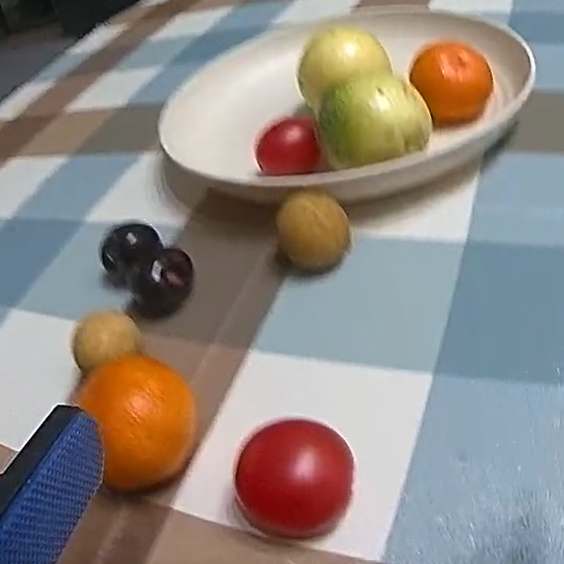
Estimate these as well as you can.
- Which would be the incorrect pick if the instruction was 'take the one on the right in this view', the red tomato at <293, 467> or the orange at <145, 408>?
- The orange
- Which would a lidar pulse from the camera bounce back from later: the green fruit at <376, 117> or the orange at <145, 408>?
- The green fruit
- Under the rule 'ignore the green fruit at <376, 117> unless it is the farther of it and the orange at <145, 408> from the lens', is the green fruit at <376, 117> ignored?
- No
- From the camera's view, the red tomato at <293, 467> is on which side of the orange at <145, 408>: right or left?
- Right
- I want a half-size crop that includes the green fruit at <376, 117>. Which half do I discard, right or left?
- Left
